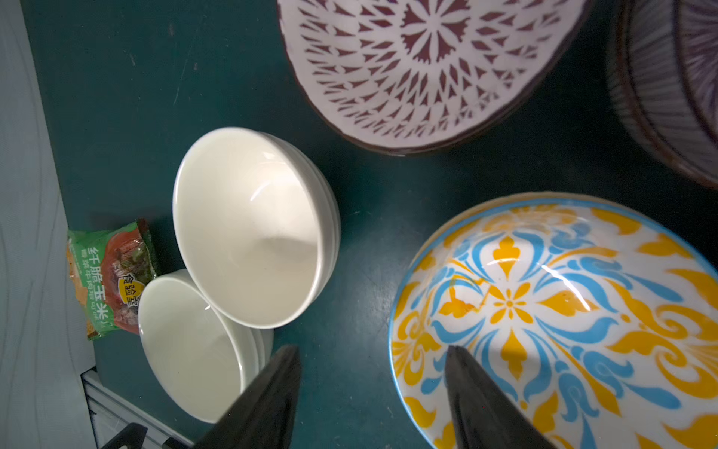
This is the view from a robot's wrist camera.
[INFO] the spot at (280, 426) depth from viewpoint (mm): 81
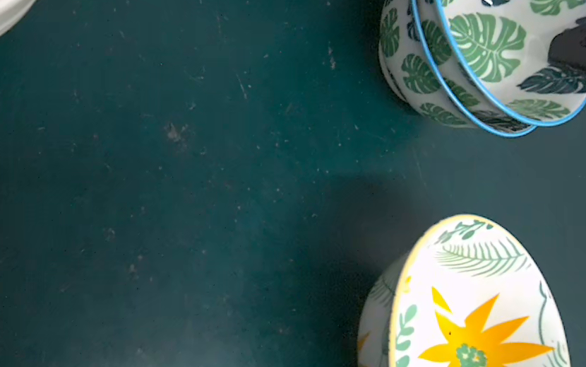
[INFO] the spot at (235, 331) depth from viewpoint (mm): 208
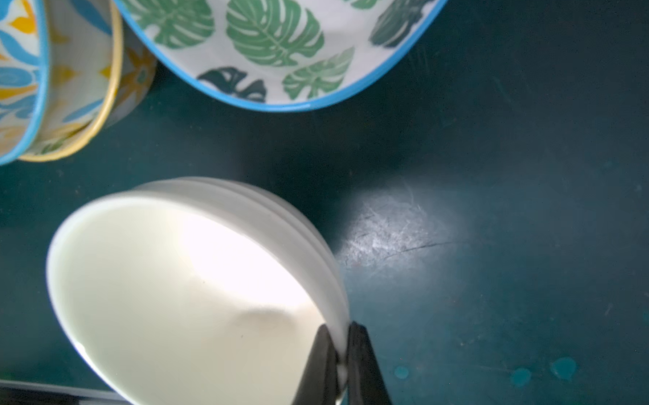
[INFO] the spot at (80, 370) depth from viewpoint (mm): 265
